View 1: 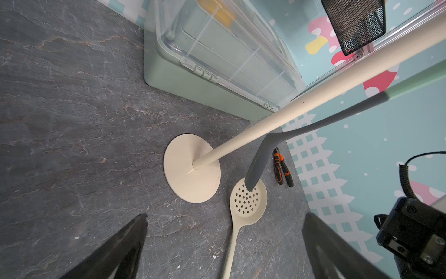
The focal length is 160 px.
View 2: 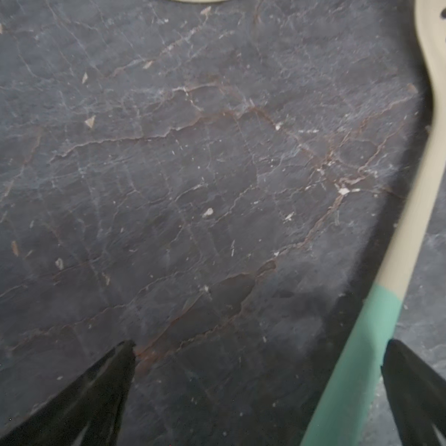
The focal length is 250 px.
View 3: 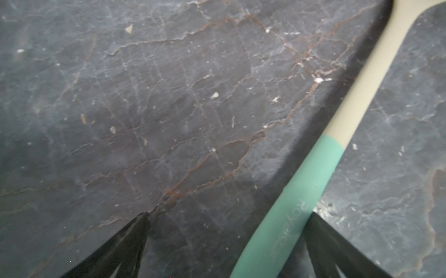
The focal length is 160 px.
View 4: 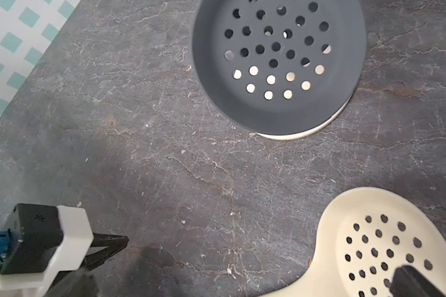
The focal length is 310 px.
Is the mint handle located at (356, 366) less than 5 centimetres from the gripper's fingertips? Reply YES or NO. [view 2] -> YES
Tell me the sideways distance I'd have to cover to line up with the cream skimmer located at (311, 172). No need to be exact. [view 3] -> 5 centimetres to the right
